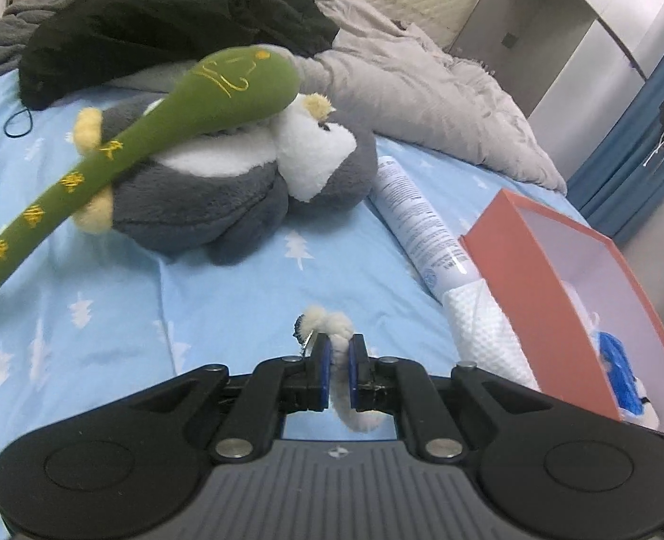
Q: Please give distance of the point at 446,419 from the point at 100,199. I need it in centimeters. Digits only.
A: 25.4
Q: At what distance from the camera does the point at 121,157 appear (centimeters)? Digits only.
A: 21.4
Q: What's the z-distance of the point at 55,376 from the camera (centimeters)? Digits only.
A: 18.2
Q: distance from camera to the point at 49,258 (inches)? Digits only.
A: 9.0
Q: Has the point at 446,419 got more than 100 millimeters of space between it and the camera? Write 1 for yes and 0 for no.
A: 0
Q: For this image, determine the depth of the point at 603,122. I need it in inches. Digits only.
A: 64.7
